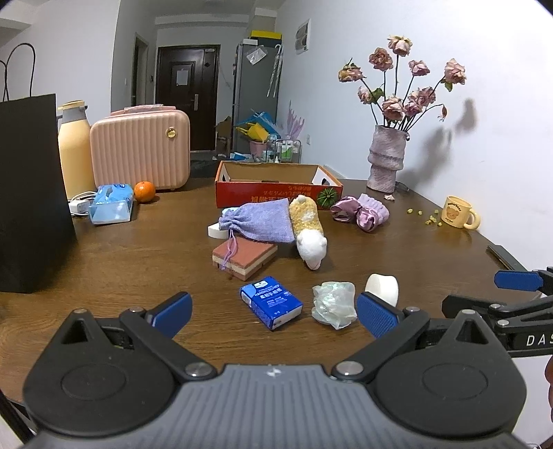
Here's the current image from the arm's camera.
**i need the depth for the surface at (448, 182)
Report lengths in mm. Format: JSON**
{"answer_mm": 797}

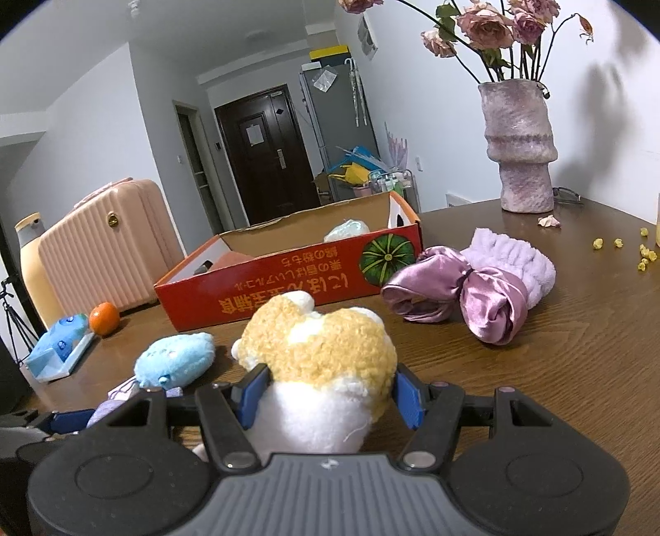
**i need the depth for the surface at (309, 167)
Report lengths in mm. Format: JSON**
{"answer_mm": 4438}

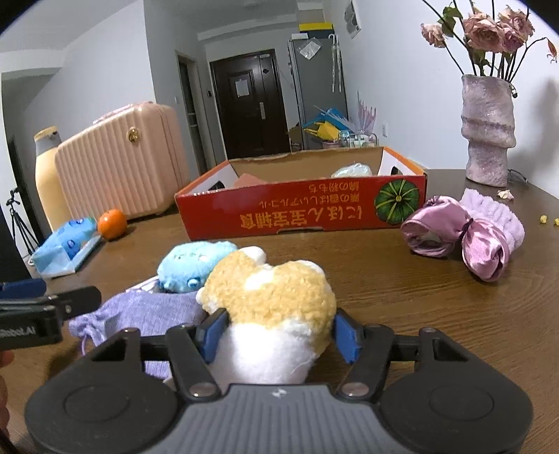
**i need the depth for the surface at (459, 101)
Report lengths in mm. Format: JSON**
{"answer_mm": 690}

